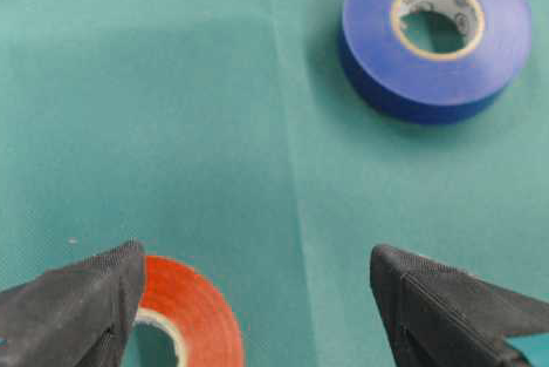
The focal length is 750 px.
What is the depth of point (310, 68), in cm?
30.7
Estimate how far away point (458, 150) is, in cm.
29.7
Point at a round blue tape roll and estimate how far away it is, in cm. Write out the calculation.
Position in the image: (416, 85)
Opposite edges: (341, 39), (530, 39)
Span in the image = 530 - 341 = 189 px
Real span ≈ 7.6 cm
Distance from the camera = focal length · real span / span in the image = 750 · 7.6 / 189 = 30.2 cm
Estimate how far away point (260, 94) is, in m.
0.303
